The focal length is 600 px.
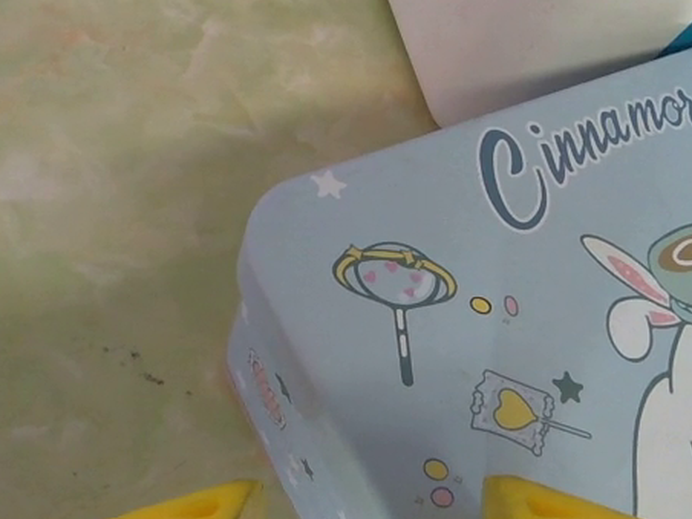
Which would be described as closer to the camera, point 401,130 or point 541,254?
point 541,254

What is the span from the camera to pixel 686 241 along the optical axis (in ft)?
0.419

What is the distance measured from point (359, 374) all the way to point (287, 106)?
0.137 metres

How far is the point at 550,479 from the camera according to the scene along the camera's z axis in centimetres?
9.6

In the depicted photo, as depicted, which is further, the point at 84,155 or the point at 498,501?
the point at 84,155

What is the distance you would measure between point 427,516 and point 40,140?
15.6 cm

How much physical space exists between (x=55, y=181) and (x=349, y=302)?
0.383 ft

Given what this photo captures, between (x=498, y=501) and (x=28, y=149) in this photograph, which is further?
(x=28, y=149)

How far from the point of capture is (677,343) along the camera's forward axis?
0.115 m

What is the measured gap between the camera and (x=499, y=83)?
19.2cm

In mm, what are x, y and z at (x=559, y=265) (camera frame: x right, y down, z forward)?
(42, 1, 116)

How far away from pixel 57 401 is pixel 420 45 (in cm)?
16.5

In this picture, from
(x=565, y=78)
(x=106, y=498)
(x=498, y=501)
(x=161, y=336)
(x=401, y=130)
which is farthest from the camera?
(x=401, y=130)

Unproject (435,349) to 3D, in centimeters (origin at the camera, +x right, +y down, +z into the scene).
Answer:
(1.5, 1.5, 10.0)

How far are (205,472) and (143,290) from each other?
5.3 cm

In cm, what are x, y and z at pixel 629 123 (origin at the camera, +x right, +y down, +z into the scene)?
(6.6, -3.2, 13.9)

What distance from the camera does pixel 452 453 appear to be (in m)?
0.093

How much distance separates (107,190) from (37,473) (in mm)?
80

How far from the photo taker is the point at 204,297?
0.172 metres

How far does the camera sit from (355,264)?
0.104m

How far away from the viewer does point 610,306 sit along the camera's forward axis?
0.115 metres

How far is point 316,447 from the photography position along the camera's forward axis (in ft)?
0.348

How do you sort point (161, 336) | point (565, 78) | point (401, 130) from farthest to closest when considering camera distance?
point (401, 130) > point (565, 78) > point (161, 336)
